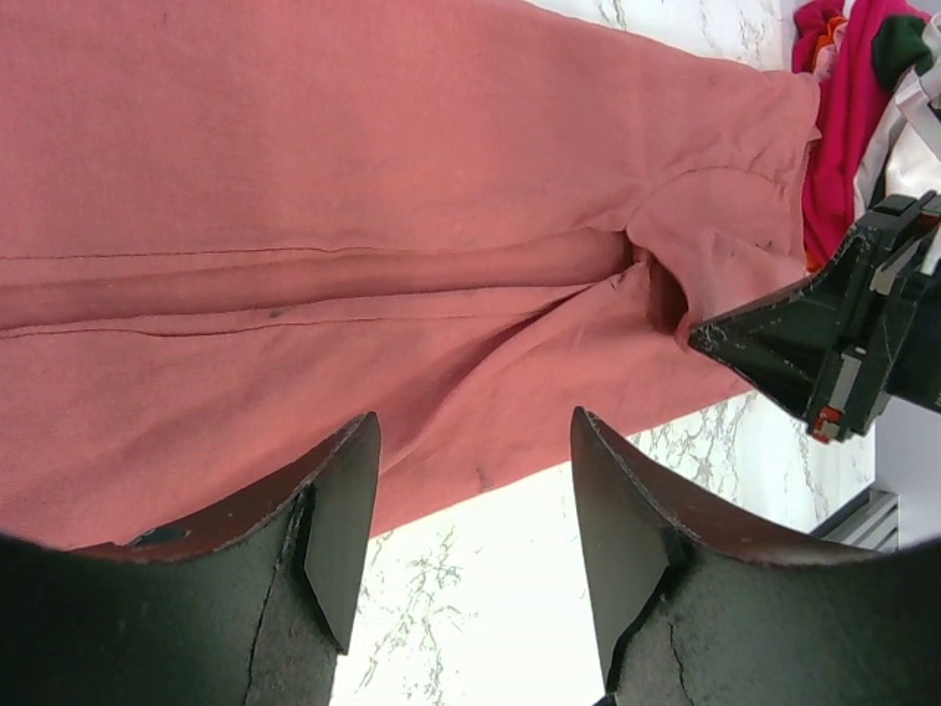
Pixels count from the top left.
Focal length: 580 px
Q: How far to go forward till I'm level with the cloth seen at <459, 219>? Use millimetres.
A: 146 mm.
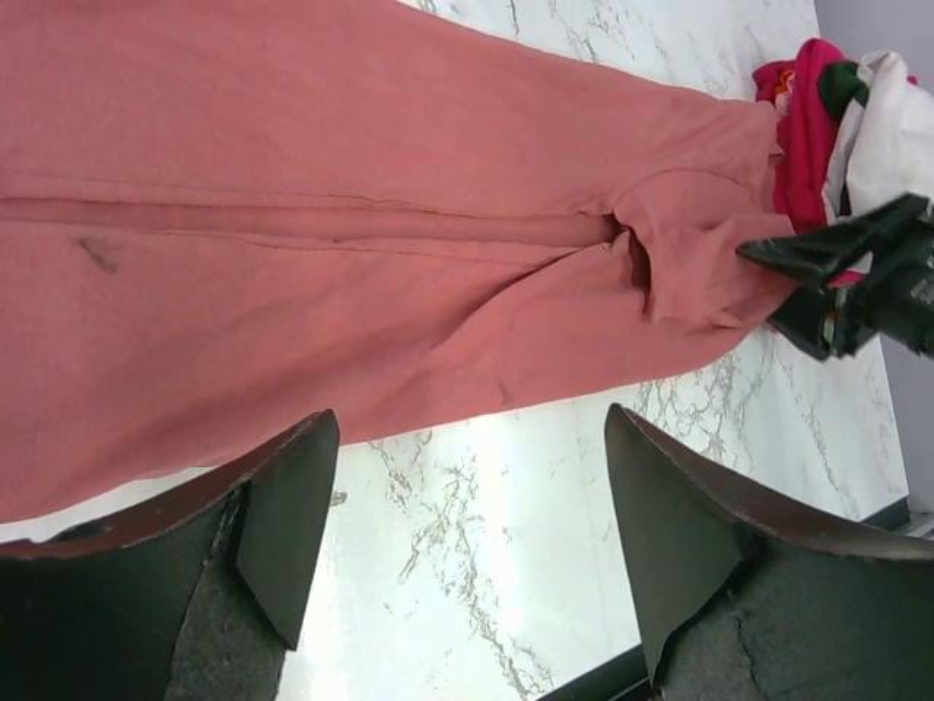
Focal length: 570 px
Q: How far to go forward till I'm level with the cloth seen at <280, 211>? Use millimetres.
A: 156 mm.
